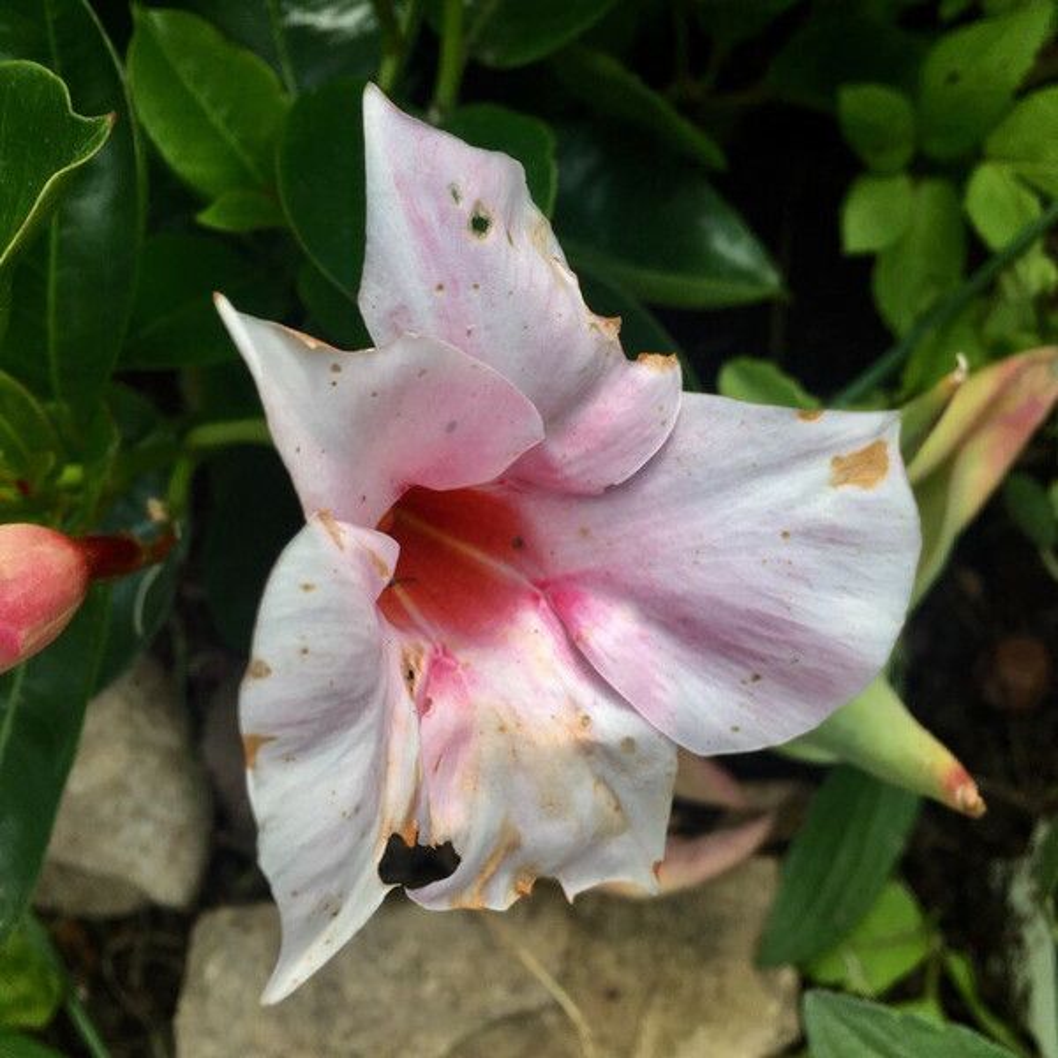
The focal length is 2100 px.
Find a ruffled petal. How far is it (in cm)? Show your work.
Location: (325, 743)
Edge pixels: (297, 986), (332, 521)
Size in pixels = sqrt((332 - 297)**2 + (986 - 521)**2) = 466 px
Physical size ~ 4.4 cm
Depth = focal length * physical size / size in pixels = 2100 * 4.4 / 466 = 19.8 cm
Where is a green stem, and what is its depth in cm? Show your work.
Location: (226, 434)
Edge pixels: (184, 441), (267, 429)
Size in pixels = sqrt((267 - 184)**2 + (441 - 429)**2) = 84 px
Physical size ~ 1.1 cm
Depth = focal length * physical size / size in pixels = 2100 * 1.1 / 84 = 27.5 cm
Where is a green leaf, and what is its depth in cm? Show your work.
Location: (327, 180)
Edge pixels: (320, 89), (350, 302)
Size in pixels = sqrt((350 - 320)**2 + (302 - 89)**2) = 215 px
Physical size ~ 2.6 cm
Depth = focal length * physical size / size in pixels = 2100 * 2.6 / 215 = 25.4 cm
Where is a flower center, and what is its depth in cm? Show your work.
Location: (454, 563)
Edge pixels: (447, 492), (462, 639)
Size in pixels = sqrt((462 - 447)**2 + (639 - 492)**2) = 148 px
Physical size ~ 1.6 cm
Depth = focal length * physical size / size in pixels = 2100 * 1.6 / 148 = 22.7 cm
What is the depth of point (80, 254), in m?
0.257
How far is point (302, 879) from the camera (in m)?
0.199
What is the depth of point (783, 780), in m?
0.357
